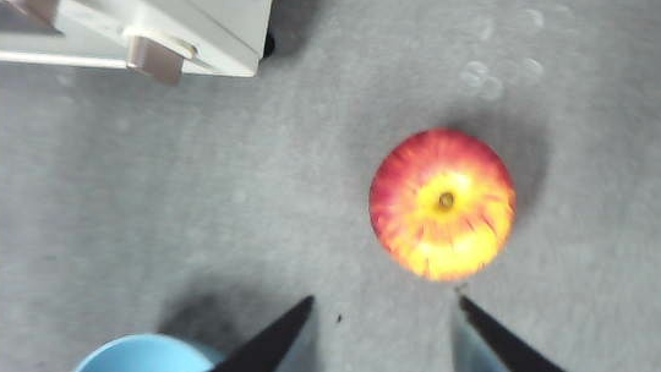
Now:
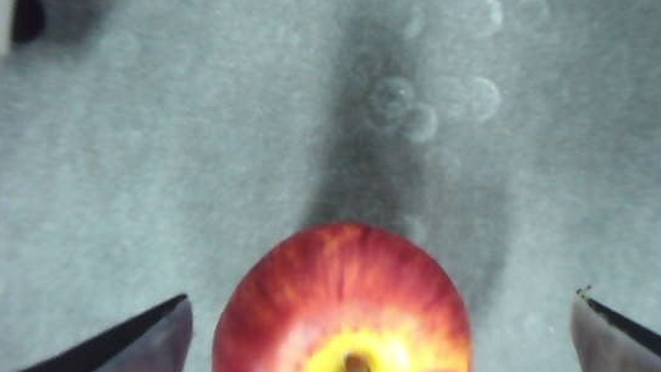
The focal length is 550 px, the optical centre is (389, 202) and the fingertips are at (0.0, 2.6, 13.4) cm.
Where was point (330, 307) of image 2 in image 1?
[431, 160]
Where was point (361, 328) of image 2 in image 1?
[447, 172]
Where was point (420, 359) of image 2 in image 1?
[479, 188]
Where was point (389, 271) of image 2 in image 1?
[463, 144]
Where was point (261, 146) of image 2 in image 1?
[394, 108]
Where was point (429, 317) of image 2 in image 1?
[485, 167]
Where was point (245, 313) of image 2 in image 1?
[387, 166]
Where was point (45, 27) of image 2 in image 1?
[275, 49]
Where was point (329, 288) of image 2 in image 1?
[431, 151]
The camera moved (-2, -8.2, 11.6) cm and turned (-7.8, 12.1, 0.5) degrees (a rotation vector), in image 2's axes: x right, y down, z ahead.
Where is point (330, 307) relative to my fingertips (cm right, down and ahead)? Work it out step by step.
Same point in image 1: (431, 160)
Lens distortion: small
Without the rotation = (431, 160) rotated by (7.8, -12.1, -0.5) degrees = (313, 83)
Shift in y = 83 - 307 = -224 px
Pixels from centre = 83 - 202 = -119 px
Depth = (focal length * move down - pixels from centre * move ahead) / shift = (550 * (-8.2) - (-119) * 11.6) / (-224) = (-4510 - (-1380.4)) / (-224) = -3129.6 / (-224) = 14.0 cm
Right of the camera = (x - centre x) * depth / focal length = (330 - 389) * 14.0 / 550 = -1.5 cm
Down from the camera = (y - centre y) * depth / focal length = (307 - 202) * 14.0 / 550 = 2.7 cm
From the fingertips = (right, down, depth) - fingertips = (-1.5, 2.7, 14.0) - (0.0, 2.6, 13.4) = (-1.5, 0.1, 0.6) cm
Between the fingers? maybe
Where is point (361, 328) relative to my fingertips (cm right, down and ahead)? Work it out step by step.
Same point in image 1: (447, 172)
Lens distortion: small
Without the rotation = (447, 172) rotated by (7.8, -12.1, -0.5) degrees = (330, 96)
Shift in y = 96 - 328 = -232 px
Pixels from centre = 96 - 202 = -106 px
Depth = (focal length * move down - pixels from centre * move ahead) / shift = (550 * (-8.2) - (-106) * 11.6) / (-232) = (-4510 - (-1229.6)) / (-232) = -3280.4 / (-232) = 14.1 cm
Right of the camera = (x - centre x) * depth / focal length = (361 - 389) * 14.1 / 550 = -0.7 cm
Down from the camera = (y - centre y) * depth / focal length = (328 - 202) * 14.1 / 550 = 3.2 cm
From the fingertips = (right, down, depth) - fingertips = (-0.7, 3.2, 14.1) - (0.0, 2.6, 13.4) = (-0.7, 0.6, 0.7) cm
Between the fingers? yes
